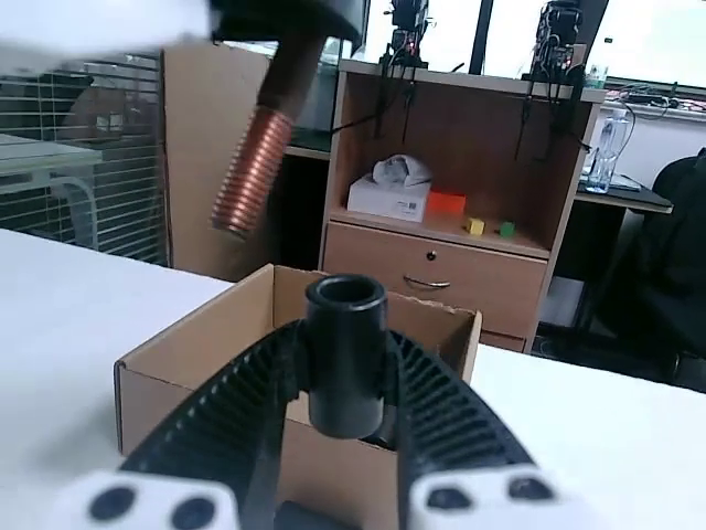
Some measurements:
How long is the sleeve in actual size?
4.5 cm
How wide is the sleeve, for grasping purposes?
2.1 cm
